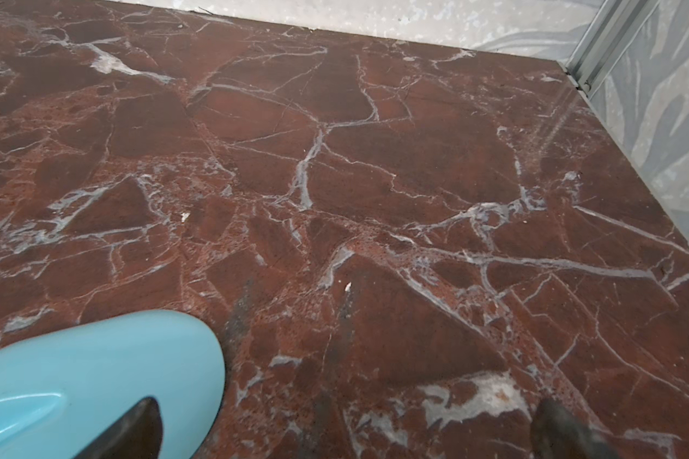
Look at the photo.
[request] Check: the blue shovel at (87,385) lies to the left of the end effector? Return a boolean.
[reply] True
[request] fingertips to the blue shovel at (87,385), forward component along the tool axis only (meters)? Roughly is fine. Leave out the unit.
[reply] 0.04
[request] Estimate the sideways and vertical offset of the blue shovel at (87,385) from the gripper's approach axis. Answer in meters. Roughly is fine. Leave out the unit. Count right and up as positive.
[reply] -0.10, -0.03
